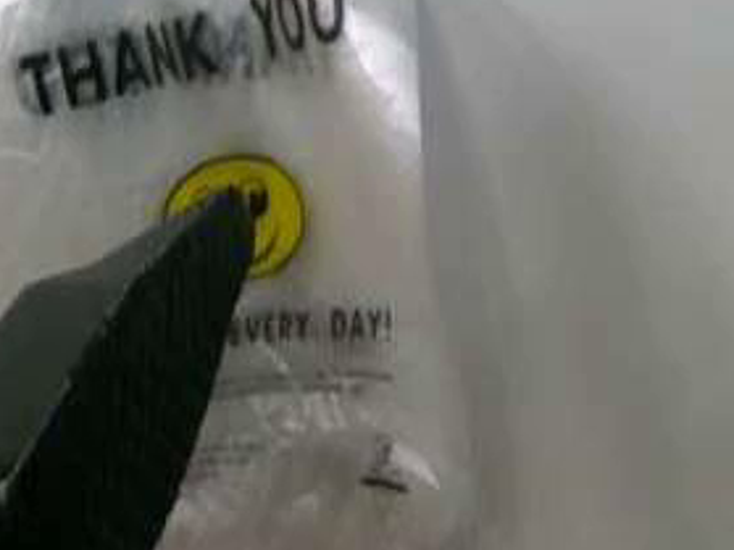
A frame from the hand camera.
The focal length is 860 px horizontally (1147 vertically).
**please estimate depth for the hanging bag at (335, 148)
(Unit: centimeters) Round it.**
49 cm

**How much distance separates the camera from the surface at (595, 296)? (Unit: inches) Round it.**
23 in

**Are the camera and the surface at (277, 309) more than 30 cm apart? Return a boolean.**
True

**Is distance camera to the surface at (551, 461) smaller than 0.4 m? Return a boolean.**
False

